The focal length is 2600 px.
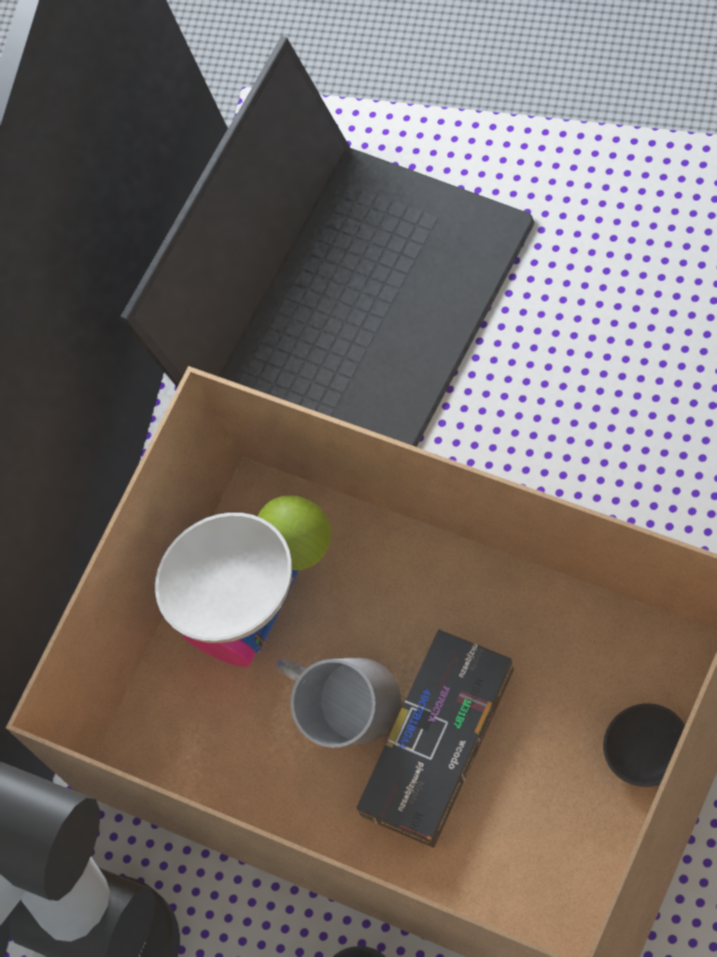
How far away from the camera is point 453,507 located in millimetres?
2602

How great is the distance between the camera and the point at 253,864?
2584 mm

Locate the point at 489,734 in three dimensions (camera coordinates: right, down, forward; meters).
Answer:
(0.131, 0.255, 2.597)

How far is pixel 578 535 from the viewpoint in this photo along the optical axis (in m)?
2.51

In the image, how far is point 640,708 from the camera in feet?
8.38

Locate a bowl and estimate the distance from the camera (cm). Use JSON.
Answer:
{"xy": [642, 743], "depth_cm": 255.8}

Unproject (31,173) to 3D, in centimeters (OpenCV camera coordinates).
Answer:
(-31.9, -29.8, 253.9)

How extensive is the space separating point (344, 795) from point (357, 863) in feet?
0.23

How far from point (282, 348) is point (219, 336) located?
72mm

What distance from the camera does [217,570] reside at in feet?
8.49

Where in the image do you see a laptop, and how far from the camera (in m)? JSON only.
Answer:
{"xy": [323, 267], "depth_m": 2.825}

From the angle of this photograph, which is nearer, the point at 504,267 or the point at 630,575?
the point at 630,575

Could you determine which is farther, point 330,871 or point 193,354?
point 193,354

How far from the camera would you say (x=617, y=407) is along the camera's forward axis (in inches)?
106.62

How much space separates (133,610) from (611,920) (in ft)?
2.04

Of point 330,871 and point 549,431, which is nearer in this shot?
point 330,871

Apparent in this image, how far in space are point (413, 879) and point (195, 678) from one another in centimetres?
31.7

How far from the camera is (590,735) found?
2576mm

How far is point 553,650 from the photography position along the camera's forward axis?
2.62 meters
